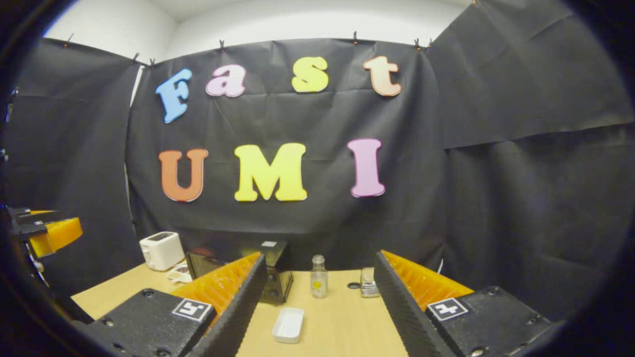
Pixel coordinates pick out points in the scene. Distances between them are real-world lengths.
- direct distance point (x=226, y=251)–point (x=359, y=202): 63.4 centimetres
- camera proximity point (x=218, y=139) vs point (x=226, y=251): point (x=226, y=251)
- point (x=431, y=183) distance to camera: 97.8 centimetres
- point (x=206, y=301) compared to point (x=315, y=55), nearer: point (x=206, y=301)
